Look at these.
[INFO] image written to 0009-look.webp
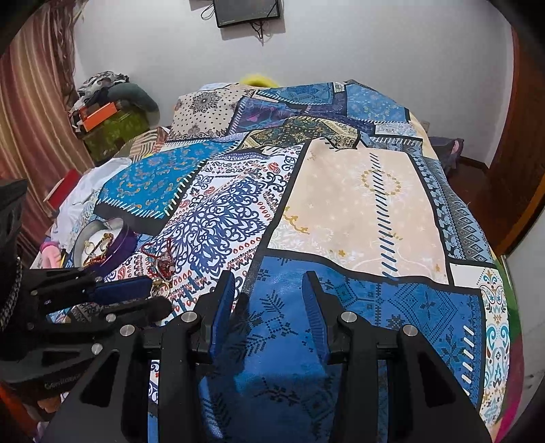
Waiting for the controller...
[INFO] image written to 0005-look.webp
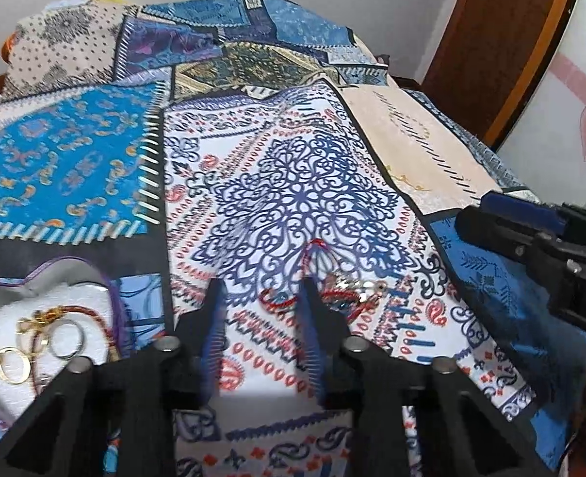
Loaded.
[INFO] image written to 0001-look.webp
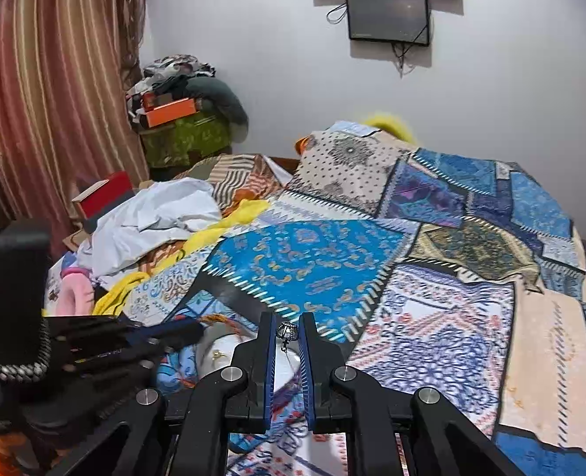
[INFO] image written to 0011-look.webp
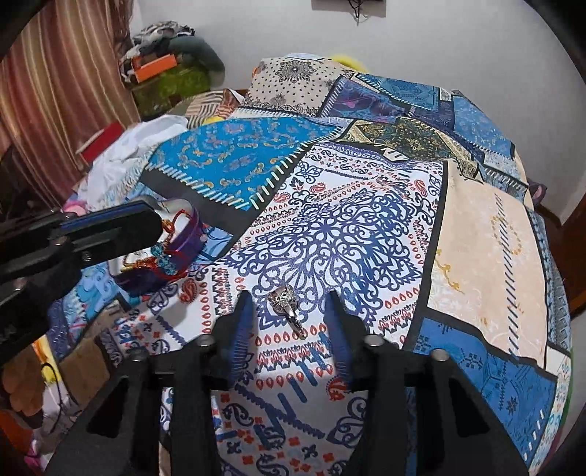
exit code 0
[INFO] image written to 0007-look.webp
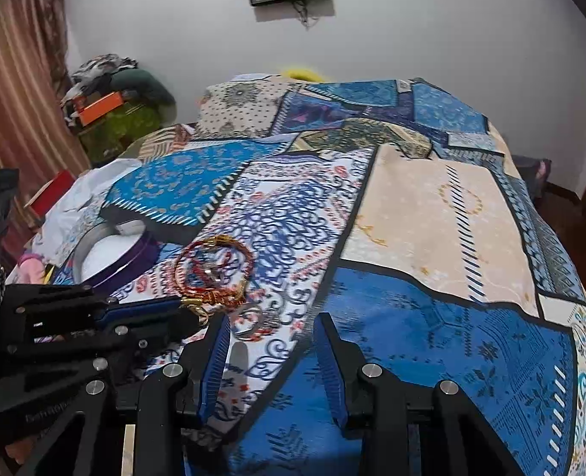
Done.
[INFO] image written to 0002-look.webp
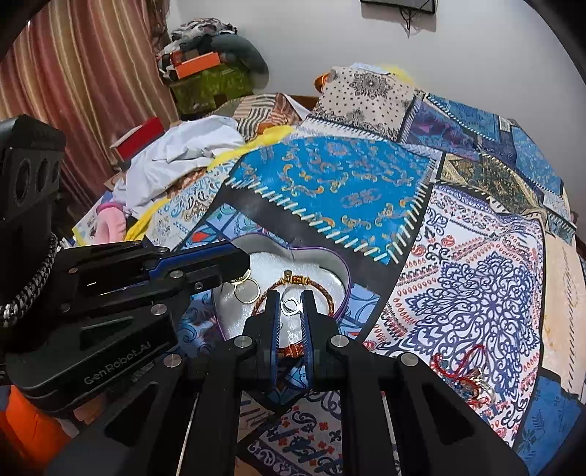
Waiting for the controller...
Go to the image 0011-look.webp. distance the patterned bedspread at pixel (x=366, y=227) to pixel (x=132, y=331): 168 mm
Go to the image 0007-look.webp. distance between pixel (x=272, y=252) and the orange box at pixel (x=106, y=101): 1607 mm
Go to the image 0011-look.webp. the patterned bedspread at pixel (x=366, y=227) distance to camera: 144 mm
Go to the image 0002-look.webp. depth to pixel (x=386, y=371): 65 mm
